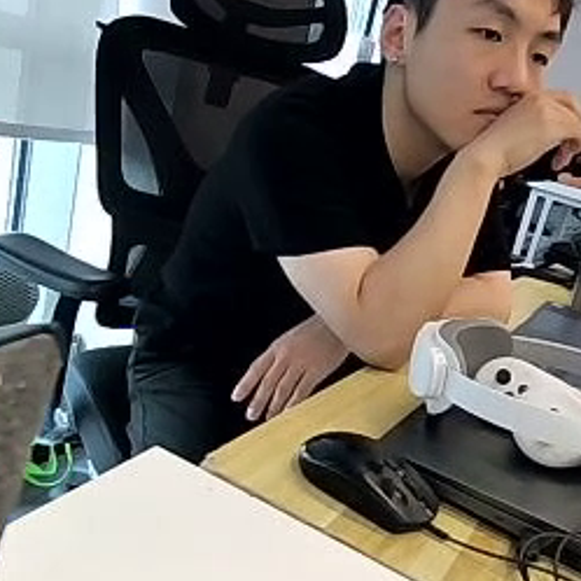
The physical length of the mouse comes to roughly 104 mm.
A gripper closing on the mouse needs an opening of about 42 mm.
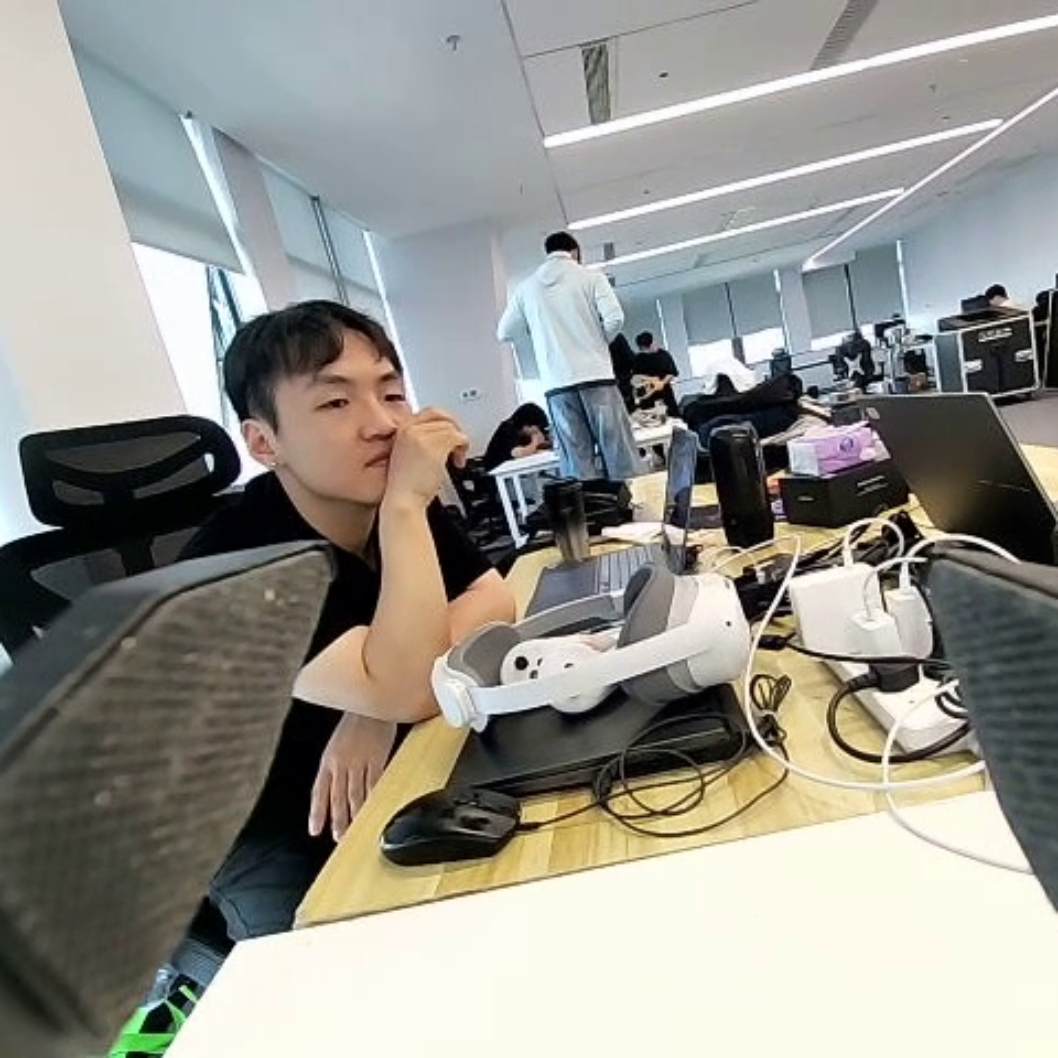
The physical length of the black mouse comes to roughly 101 mm.
A gripper closing on the black mouse needs an opening of about 52 mm.
